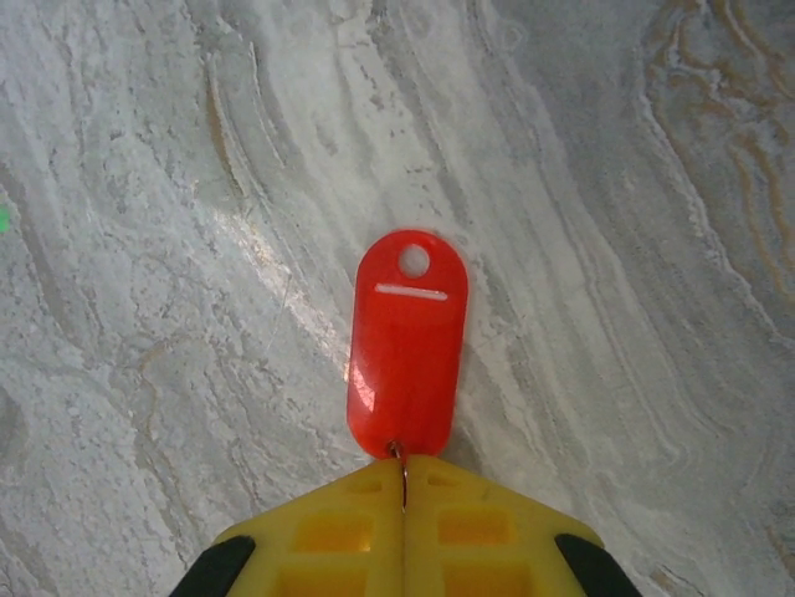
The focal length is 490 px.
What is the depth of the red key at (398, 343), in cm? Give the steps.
Real size: about 2.2 cm
Edge pixels: (351, 340), (461, 348)
Size in the image = sqrt((461 - 351)^2 + (348 - 340)^2) = 110 px
Distance = focal length * real size / size in the image = 490 * 2.2 / 110 = 9.8 cm
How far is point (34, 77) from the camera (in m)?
0.107
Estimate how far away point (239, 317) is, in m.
0.107
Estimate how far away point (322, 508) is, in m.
0.072
